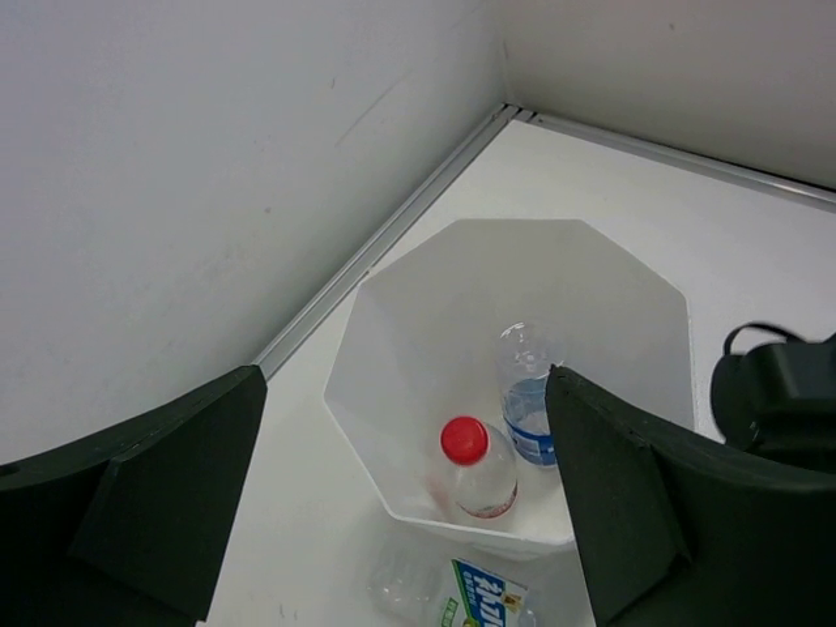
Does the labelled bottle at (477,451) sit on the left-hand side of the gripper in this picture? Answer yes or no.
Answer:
No
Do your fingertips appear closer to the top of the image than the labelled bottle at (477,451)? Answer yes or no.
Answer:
Yes
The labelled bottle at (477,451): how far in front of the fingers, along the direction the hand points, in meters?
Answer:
Around 0.069 m
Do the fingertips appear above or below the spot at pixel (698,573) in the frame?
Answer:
Above
